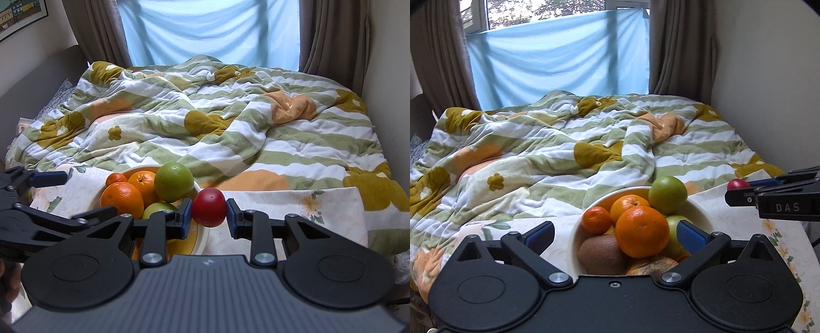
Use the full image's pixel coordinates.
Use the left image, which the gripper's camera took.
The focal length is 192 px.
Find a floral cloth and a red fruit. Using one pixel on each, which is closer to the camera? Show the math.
Floral cloth: at (282, 205), depth ~ 26.5 cm
Red fruit: at (209, 211), depth ~ 12.9 cm
Depths: 12.9 < 26.5
Closer: red fruit
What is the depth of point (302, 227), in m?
0.080
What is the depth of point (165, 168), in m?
0.237
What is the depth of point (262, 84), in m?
0.844
